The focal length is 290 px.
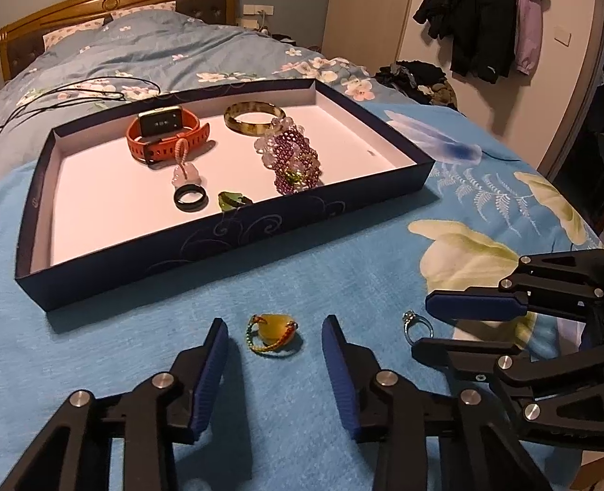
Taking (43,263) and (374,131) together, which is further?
(374,131)

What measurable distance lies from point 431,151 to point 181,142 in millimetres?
269

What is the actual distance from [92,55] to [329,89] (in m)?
1.028

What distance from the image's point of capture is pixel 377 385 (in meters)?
0.076

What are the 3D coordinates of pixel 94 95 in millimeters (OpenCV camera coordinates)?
(-447, -339, 452)

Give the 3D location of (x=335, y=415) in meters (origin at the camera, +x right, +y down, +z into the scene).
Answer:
(0.016, 0.074, 0.111)

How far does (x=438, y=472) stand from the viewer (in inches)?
3.67

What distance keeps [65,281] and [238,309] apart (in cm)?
9.2

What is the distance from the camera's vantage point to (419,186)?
0.771 ft

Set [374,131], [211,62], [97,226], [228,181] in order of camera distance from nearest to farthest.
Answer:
[97,226]
[228,181]
[374,131]
[211,62]

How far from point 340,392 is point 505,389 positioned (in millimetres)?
72

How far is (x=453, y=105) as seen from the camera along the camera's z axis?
1384mm

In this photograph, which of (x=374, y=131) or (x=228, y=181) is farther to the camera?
(x=374, y=131)

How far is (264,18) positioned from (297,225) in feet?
8.143

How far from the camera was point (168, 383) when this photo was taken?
0.070 meters

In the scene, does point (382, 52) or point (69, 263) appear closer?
point (69, 263)

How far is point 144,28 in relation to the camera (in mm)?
1056

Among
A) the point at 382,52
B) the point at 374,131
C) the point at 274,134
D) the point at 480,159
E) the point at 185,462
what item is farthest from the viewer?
the point at 382,52

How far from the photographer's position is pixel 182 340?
0.122 metres

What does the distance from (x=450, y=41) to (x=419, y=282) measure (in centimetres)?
183.2

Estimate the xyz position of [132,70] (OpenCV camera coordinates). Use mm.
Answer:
(-527, -572, 686)

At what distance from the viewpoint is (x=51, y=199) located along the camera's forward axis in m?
0.158

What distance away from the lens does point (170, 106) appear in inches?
9.50
